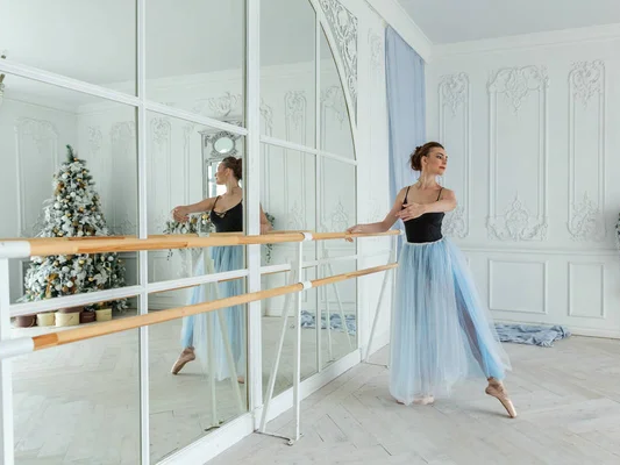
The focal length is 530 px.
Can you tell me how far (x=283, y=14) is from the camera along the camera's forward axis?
9.71 feet

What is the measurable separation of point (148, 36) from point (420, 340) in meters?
2.09

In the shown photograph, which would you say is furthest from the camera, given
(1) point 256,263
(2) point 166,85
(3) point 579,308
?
(3) point 579,308

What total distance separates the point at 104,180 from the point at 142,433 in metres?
0.92

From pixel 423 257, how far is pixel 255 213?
1062 millimetres

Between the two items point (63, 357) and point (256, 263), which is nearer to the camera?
point (63, 357)

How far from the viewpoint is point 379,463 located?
2297mm

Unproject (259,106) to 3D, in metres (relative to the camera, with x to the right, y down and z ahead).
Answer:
(-0.25, -0.64, 2.69)

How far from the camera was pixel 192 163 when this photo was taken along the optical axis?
218 centimetres

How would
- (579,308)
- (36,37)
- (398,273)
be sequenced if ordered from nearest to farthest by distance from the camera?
1. (36,37)
2. (398,273)
3. (579,308)

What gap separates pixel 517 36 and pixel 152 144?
4.31 meters

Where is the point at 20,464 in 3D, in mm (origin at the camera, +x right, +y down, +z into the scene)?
(-830, 665, 1554)

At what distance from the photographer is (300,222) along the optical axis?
3.11 metres

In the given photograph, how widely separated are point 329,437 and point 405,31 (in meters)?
3.60

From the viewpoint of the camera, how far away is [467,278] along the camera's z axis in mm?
3016

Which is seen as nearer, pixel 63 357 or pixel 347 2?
pixel 63 357

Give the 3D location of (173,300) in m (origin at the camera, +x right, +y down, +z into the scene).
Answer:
(-0.54, 0.27, 2.12)

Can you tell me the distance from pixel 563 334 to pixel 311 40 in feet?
11.3

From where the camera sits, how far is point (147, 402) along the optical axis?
1980 mm

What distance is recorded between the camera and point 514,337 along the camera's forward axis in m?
4.65

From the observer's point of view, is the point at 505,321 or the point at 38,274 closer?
the point at 38,274

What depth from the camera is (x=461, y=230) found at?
537 centimetres

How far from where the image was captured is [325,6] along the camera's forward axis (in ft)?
11.2
